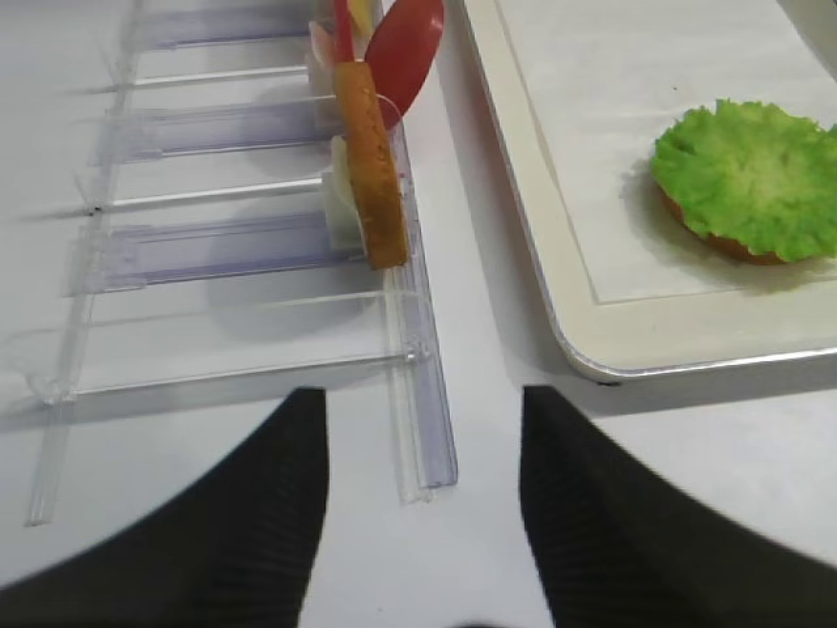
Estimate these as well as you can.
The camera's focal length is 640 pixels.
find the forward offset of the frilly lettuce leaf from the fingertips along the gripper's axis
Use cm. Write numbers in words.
Twenty-five centimetres

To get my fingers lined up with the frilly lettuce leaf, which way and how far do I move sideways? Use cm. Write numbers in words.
Right eighteen centimetres

